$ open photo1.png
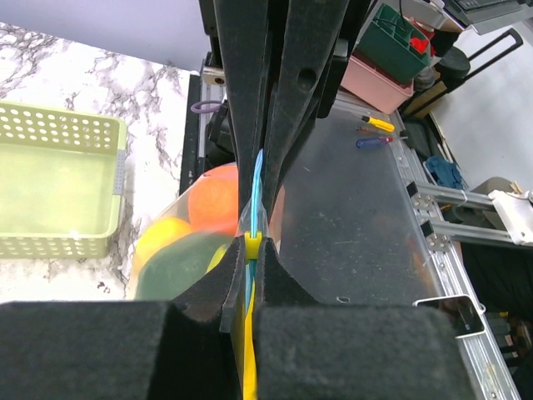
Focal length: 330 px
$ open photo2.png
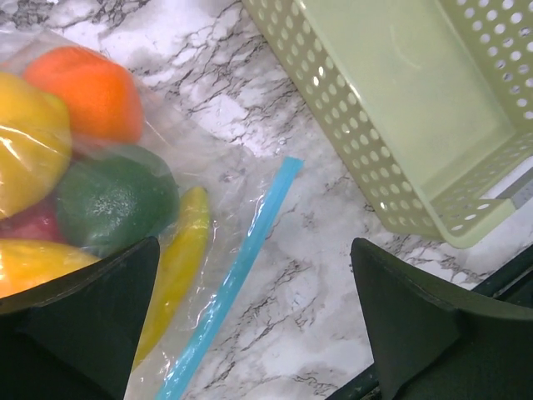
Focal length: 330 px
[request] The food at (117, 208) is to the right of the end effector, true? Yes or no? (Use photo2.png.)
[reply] no
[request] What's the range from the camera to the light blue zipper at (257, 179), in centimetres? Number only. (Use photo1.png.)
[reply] 15.2
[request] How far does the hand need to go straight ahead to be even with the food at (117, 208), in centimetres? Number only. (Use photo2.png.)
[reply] 2.4
